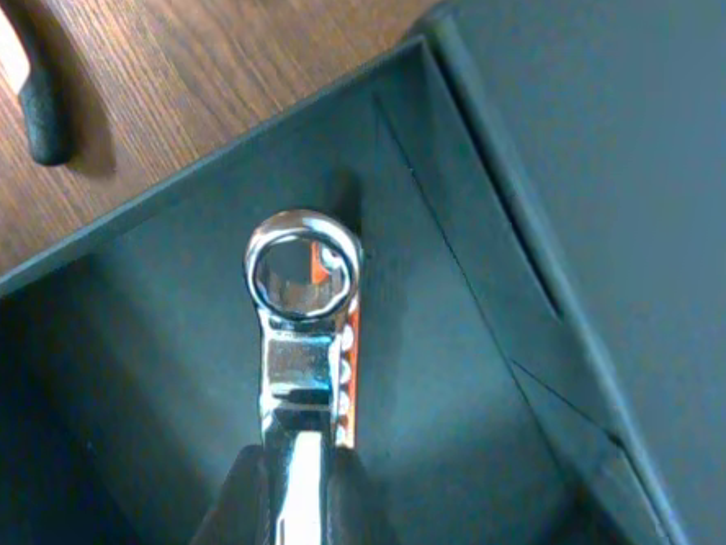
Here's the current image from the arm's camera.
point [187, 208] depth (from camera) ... 19.6 centimetres
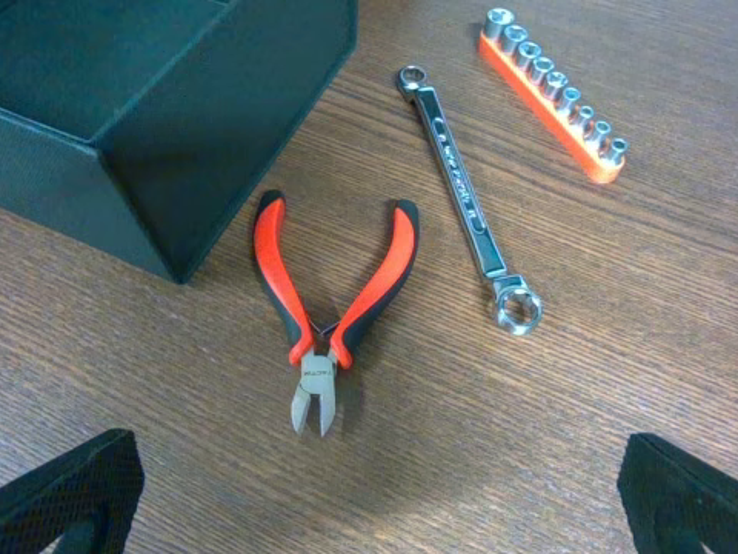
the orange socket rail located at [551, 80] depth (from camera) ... 25.9 centimetres
